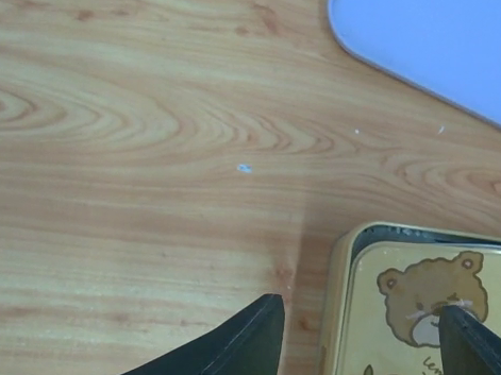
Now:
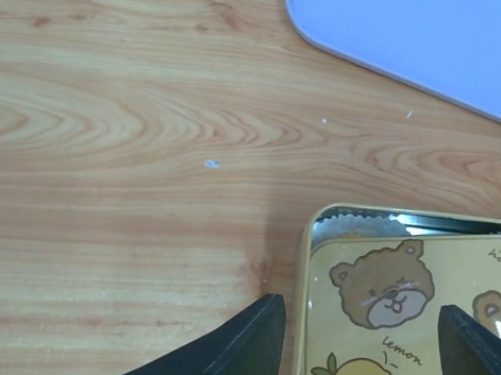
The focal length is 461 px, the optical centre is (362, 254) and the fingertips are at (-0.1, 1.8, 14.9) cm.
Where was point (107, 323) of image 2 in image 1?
[134, 320]
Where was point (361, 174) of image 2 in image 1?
[390, 187]
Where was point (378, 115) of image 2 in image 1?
[410, 129]
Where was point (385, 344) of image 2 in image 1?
[426, 365]
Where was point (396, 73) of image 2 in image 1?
[431, 89]
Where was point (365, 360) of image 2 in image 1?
out of view
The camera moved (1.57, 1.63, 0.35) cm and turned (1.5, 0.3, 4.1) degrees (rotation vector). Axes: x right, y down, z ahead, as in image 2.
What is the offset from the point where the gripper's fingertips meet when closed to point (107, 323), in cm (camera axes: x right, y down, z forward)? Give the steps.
Same point in image 1: (134, 320)
Lens distortion: small
Corrected for the turn = (134, 320) rotated by (-1.5, -0.3, -4.1) degrees = (136, 349)
Shift in x = 136 − 107 = 29 px
Pixels from centre = 136 − 362 = -226 px
Depth = (focal length × move right − pixels from centre × move ahead) ÷ shift = (461 × 1.57 − (-226) × 0.35) ÷ 29 = (723.77 − (-79.1)) ÷ 29 = 802.87 ÷ 29 = 27.7 cm
Right of the camera ≈ -15.5 cm
Down from the camera ≈ 4.2 cm
From the fingertips = (right, down, depth) − fingertips = (-15.5, 4.2, 27.7) − (-0.1, 1.8, 14.9) = (-15.4, 2.4, 12.8) cm
Between the fingers? no
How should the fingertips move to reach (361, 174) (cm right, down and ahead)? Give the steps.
Same point in image 1: (390, 187)
Lens distortion: small
Corrected for the turn = (390, 187) rotated by (-1.5, -0.3, -4.1) degrees = (383, 198)
Shift in y = 198 − 174 = 24 px
Pixels from centre = 198 − 254 = -56 px
Depth = (focal length × move down − pixels from centre × move ahead) ÷ shift = (461 × 1.63 − (-56) × 0.35) ÷ 24 = (751.43 − (-19.6)) ÷ 24 = 771.03 ÷ 24 = 32.1 cm
Right of the camera = (x − centre x) × depth ÷ focal length = (361 − 362) × 32.1 ÷ 461 = -0.1 cm
Down from the camera = (y − centre y) × depth ÷ focal length = (174 − 254) × 32.1 ÷ 461 = -5.6 cm
From the fingertips = (right, down, depth) − fingertips = (-0.1, -5.6, 32.1) − (-0.1, 1.8, 14.9) = (0.0, -7.4, 17.2) cm
Between the fingers? no
